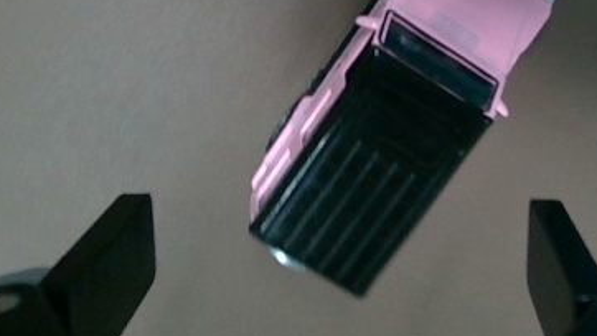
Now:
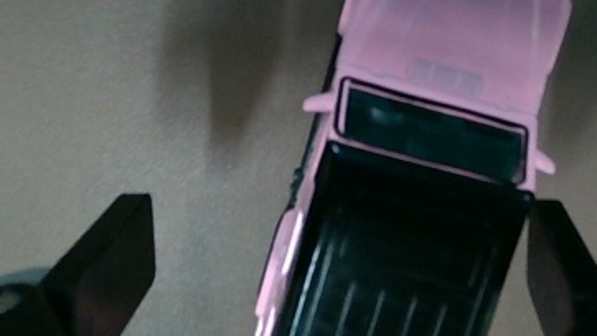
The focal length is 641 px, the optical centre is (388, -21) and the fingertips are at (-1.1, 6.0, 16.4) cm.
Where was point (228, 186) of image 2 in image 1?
[269, 63]
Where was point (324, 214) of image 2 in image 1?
[356, 91]
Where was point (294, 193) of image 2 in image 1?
[316, 82]
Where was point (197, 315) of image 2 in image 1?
[210, 156]
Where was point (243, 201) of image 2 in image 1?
[274, 76]
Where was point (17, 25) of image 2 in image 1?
out of view
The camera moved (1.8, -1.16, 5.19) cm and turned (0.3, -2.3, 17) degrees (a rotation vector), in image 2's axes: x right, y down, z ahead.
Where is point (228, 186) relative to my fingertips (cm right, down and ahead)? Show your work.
In image 1: (269, 63)
Lens distortion: small
Corrected for the turn = (269, 63) rotated by (-0.3, 2.3, -17) degrees = (325, 93)
Disparity in x = 325 - 228 = 97 px
Pixels from centre = 325 - 388 = -63 px
Depth = (focal length * move right - pixels from centre * move ahead) / disparity = (641 * 1.8 - (-63) * 5.19) / 97 = (1153.8 - (-326.97)) / 97 = 1480.77 / 97 = 15.3 cm
Right of the camera = (x - centre x) * depth / focal length = (228 - 388) * 15.3 / 641 = -3.8 cm
Down from the camera = (y - centre y) * depth / focal length = (186 - (-21)) * 15.3 / 641 = 4.9 cm
From the fingertips = (right, down, depth) - fingertips = (-3.8, 4.9, 15.3) - (-1.1, 6.0, 16.4) = (-2.7, -1.1, -1.1) cm
Between the fingers? maybe
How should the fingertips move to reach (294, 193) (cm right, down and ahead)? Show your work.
In image 1: (316, 82)
Lens distortion: small
Corrected for the turn = (316, 82) rotated by (-0.3, 2.3, -17) degrees = (375, 98)
Disparity in y = 98 - 193 = -95 px
Pixels from centre = 98 - (-21) = 119 px
Depth = (focal length * move down - pixels from centre * move ahead) / disparity = (641 * (-1.16) - 119 * 5.19) / (-95) = (-743.56 - 617.61) / (-95) = -1361.17 / (-95) = 14.3 cm
Right of the camera = (x - centre x) * depth / focal length = (294 - 388) * 14.3 / 641 = -2.1 cm
Down from the camera = (y - centre y) * depth / focal length = (193 - (-21)) * 14.3 / 641 = 4.8 cm
From the fingertips = (right, down, depth) - fingertips = (-2.1, 4.8, 14.3) - (-1.1, 6.0, 16.4) = (-1.0, -1.2, -2.1) cm
Between the fingers? maybe
